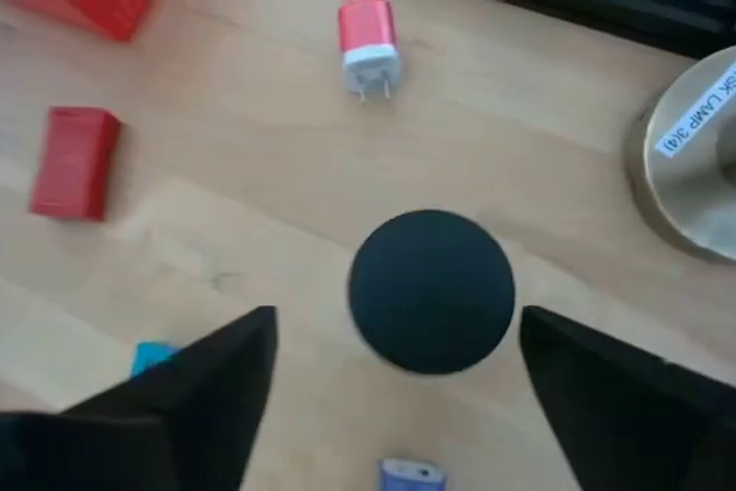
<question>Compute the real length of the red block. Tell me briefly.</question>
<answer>Lengthwise, the red block comes in at around 6.4 cm.</answer>
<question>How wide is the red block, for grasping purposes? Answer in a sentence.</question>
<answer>The physical width of the red block comes out to 3.7 cm.</answer>
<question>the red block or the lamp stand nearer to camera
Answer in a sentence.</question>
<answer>Between the red block and the lamp stand, the lens is nearest to the lamp stand.</answer>
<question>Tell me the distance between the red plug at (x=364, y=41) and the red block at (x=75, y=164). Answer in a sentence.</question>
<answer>The actual distance between the red plug and the red block is close to 17.0 cm.</answer>
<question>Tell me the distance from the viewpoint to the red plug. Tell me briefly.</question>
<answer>The depth of the red plug is 21.3 cm.</answer>
